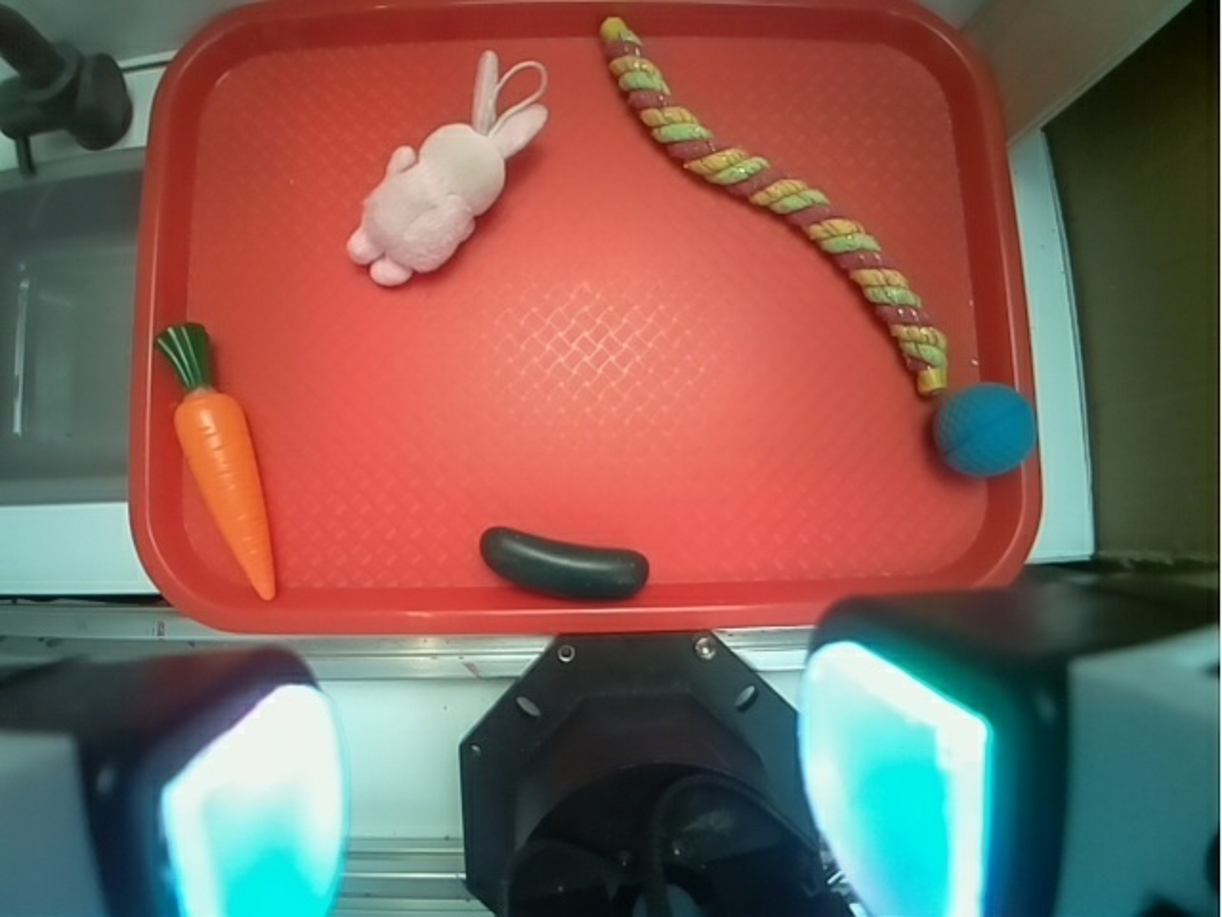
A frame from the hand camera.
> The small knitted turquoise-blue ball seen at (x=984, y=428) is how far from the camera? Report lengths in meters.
0.257 m
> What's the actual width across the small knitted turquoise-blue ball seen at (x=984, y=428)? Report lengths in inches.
1.6 in
